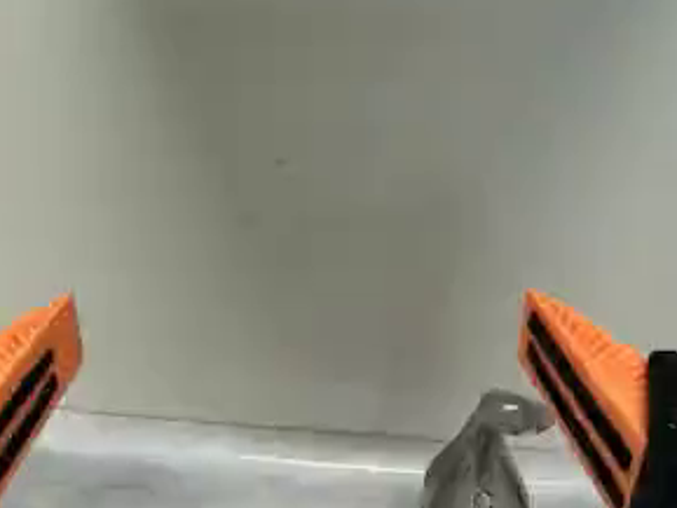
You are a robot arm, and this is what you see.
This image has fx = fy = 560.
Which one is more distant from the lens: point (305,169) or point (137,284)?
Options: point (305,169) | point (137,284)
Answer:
point (137,284)
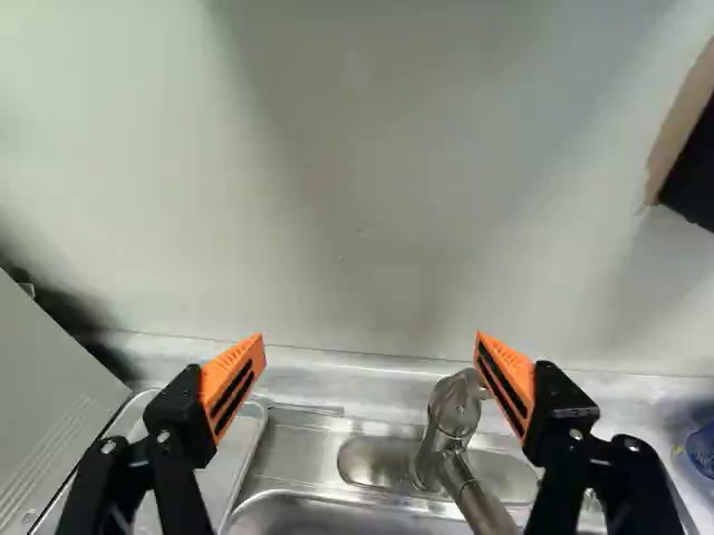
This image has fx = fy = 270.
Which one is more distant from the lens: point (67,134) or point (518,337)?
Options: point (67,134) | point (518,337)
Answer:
point (518,337)
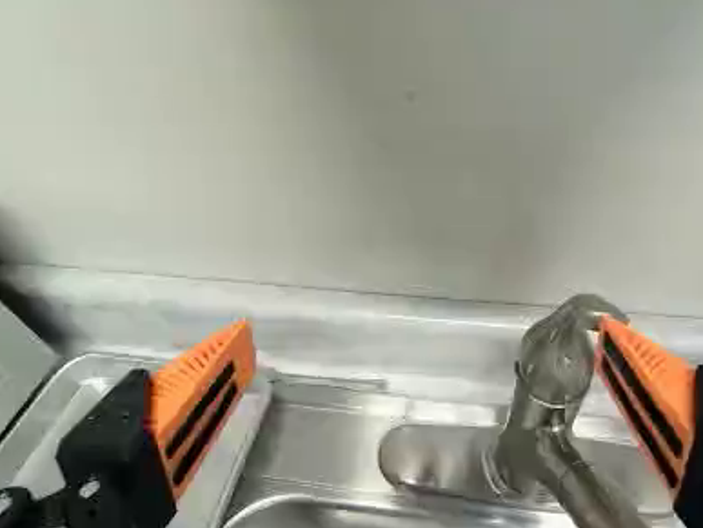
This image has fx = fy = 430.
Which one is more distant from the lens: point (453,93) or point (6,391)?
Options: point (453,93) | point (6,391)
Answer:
point (6,391)
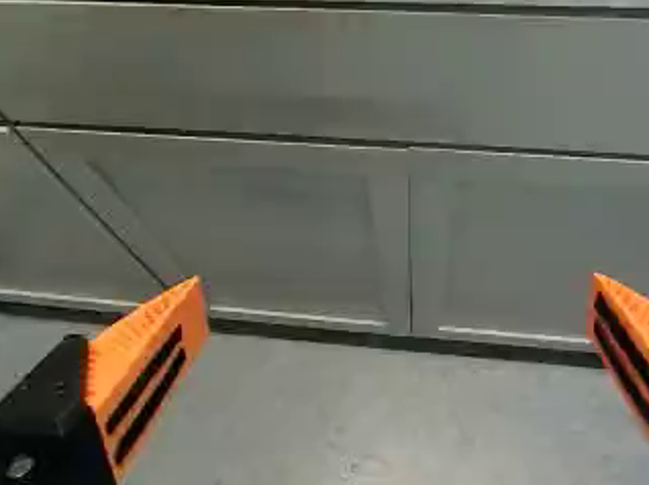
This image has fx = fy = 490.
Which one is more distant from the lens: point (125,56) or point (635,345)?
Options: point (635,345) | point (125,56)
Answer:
point (125,56)
